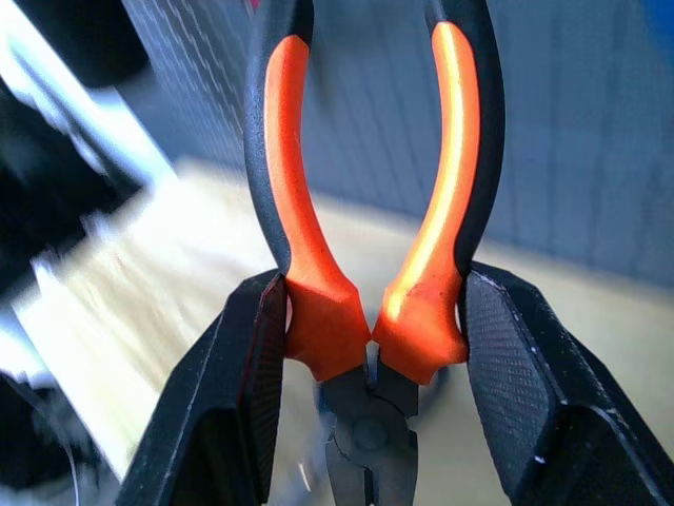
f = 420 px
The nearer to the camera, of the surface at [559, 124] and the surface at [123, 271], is the surface at [559, 124].
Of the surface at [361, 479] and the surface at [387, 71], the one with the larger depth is the surface at [387, 71].
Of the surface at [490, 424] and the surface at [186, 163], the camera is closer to the surface at [490, 424].
